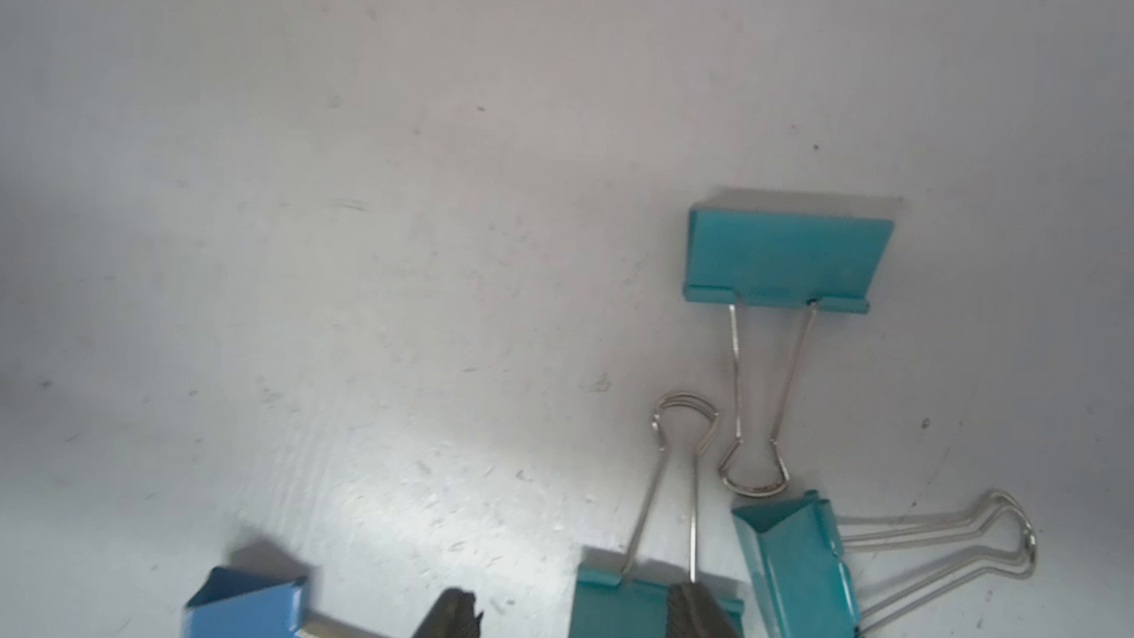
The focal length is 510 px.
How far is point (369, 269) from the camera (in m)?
0.162
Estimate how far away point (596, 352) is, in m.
0.155
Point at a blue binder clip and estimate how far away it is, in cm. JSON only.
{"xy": [787, 250], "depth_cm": 13.9}
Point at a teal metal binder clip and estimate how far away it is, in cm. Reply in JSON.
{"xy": [818, 622], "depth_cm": 14.1}
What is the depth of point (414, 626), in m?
0.162
